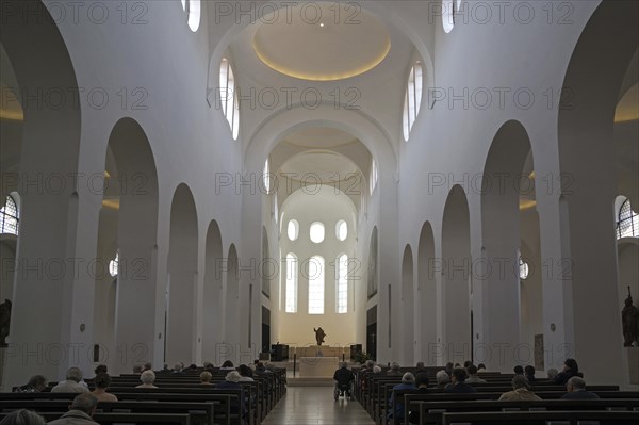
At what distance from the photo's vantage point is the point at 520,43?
10.5 metres

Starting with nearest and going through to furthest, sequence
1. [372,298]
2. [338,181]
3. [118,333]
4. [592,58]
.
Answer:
[592,58] < [118,333] < [372,298] < [338,181]

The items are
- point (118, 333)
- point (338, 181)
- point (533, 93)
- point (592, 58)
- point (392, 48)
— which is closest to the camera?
point (592, 58)

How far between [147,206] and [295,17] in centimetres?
1056

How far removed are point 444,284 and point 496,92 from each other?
555cm

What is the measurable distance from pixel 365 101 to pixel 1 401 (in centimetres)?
1967

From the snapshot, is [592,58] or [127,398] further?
[592,58]

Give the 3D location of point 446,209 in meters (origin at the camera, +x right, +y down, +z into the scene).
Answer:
(2.99, -0.08, 15.75)

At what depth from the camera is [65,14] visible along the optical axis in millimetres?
8211

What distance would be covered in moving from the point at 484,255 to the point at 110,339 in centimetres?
1877

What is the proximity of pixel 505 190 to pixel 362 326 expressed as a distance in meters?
21.8

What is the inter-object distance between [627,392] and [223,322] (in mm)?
14164

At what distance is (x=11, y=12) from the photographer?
758 cm

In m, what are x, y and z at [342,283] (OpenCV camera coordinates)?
(1.41, 4.39, 41.19)

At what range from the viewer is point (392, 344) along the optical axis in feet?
76.2

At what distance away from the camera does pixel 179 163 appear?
14273mm

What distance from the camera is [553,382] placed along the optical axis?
802cm

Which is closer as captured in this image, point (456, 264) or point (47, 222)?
point (47, 222)

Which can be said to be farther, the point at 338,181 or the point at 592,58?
the point at 338,181

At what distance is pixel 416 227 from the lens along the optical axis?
19953mm

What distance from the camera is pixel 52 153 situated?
8.60 metres

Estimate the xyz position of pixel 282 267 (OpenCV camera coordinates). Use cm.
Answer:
(-224, 337, 4078)

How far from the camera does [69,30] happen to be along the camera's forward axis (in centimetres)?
835
